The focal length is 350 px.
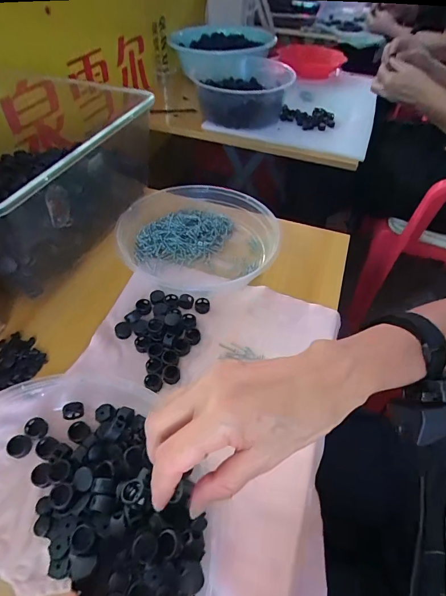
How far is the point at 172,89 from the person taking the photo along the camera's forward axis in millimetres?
915

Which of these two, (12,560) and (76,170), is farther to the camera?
(76,170)

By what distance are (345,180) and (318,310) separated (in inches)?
28.56

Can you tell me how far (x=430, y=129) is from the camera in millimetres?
826

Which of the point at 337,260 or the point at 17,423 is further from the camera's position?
the point at 337,260

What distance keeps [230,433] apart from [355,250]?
111.9cm

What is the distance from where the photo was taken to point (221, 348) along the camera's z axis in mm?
378

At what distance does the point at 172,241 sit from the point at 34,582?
357 millimetres

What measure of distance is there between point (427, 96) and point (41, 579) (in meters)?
0.95

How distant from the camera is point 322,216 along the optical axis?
1198mm

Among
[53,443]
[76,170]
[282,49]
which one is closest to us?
[53,443]

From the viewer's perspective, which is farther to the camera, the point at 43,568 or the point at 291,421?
the point at 43,568

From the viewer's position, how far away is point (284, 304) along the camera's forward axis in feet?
1.35

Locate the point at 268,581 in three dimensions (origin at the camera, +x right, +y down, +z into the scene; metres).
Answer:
(0.033, 0.206, 0.258)

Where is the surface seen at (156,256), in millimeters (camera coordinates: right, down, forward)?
(-87, -54, 460)

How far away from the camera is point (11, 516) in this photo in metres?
0.27

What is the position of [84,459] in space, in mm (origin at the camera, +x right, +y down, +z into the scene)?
(-111, 129, 283)

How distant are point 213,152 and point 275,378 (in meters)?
0.77

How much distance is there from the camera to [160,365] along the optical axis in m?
0.35

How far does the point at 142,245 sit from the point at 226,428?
318 mm

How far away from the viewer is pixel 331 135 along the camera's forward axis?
83.0 cm

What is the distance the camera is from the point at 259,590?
25.3 centimetres

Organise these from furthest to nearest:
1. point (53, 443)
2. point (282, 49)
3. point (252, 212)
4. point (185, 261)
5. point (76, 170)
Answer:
point (282, 49) → point (252, 212) → point (185, 261) → point (76, 170) → point (53, 443)
